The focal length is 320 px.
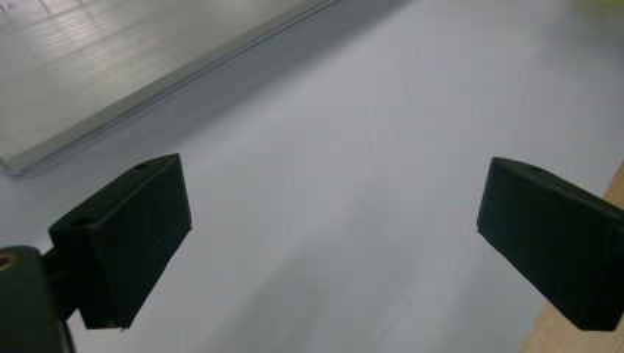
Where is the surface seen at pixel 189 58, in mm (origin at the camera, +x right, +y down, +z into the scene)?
(-83, -80, 214)

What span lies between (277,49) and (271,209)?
14.0 cm

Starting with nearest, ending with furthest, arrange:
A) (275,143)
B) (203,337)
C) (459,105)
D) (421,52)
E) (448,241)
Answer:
(203,337) → (448,241) → (275,143) → (459,105) → (421,52)

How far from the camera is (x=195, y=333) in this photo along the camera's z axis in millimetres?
135

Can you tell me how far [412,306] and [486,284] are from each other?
38 mm

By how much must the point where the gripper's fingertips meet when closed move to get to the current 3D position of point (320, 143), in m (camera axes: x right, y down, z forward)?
(-0.005, -0.022, 0.084)

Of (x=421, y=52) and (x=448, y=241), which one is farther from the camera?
(x=421, y=52)

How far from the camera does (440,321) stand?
0.140 m

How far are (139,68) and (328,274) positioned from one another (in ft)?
0.583

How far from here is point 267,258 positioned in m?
0.155

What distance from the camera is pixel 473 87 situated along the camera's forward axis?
0.750 feet

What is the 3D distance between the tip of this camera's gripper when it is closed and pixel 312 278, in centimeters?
6.0

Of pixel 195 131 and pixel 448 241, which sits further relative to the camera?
pixel 195 131

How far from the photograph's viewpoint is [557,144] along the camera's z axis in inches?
7.89

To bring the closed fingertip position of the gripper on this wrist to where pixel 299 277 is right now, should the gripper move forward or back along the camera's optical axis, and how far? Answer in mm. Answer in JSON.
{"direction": "forward", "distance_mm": 38}

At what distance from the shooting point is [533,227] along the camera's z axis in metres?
0.075

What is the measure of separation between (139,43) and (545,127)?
282 millimetres

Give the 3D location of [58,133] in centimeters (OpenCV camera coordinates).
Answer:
(-14.1, -2.4, 17.6)

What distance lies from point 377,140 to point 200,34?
148mm

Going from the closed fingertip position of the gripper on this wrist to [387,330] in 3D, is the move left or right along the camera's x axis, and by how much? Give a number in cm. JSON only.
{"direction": "right", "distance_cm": 2.3}

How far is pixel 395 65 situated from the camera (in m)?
0.239

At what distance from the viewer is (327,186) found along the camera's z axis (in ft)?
0.586

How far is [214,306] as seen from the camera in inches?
5.56

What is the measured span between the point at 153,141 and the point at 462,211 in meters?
0.183

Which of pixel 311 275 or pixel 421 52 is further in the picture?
pixel 421 52

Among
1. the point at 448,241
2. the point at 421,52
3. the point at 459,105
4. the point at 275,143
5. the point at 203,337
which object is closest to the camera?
the point at 203,337

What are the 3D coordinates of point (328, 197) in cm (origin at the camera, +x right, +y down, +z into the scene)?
(0.9, 1.1, 17.5)
